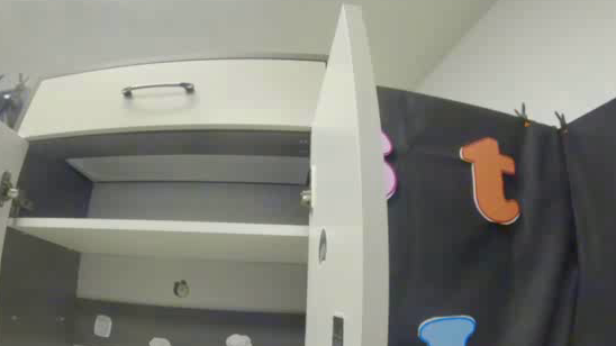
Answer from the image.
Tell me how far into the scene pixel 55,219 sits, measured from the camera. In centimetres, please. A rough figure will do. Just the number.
43
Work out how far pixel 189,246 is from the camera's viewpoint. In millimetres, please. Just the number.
535
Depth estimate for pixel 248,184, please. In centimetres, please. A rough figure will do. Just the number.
72
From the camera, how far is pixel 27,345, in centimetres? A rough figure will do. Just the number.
39
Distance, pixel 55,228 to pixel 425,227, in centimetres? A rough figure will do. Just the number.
74
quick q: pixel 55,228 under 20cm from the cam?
No.
